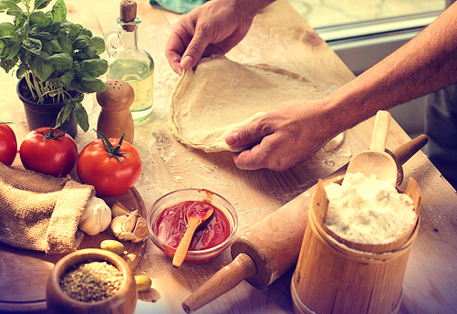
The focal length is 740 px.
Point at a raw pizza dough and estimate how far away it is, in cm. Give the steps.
Position in the image: (229, 100)
Edge pixels: (171, 117), (306, 78)
Span in pixels = √((306 − 171)² + (117 − 78)²) = 141 px
Physical span ≈ 23.1 cm
Distance = focal length × physical span / span in pixels = 740 × 23.1 / 141 = 121.2 cm
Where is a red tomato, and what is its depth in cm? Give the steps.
Position in the image: (109, 167)
Edge pixels: (77, 164), (140, 171)
Span in pixels = √((140 − 77)² + (171 − 164)²) = 63 px
Physical span ≈ 8.6 cm
Distance = focal length × physical span / span in pixels = 740 × 8.6 / 63 = 101.0 cm
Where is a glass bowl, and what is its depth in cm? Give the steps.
Position in the image: (192, 197)
Edge pixels: (147, 216), (237, 227)
Span in pixels = √((237 − 147)² + (227 − 216)²) = 91 px
Physical span ≈ 12.4 cm
Distance = focal length × physical span / span in pixels = 740 × 12.4 / 91 = 100.8 cm
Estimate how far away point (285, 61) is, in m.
1.383
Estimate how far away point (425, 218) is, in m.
1.057
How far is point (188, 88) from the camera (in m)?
1.229
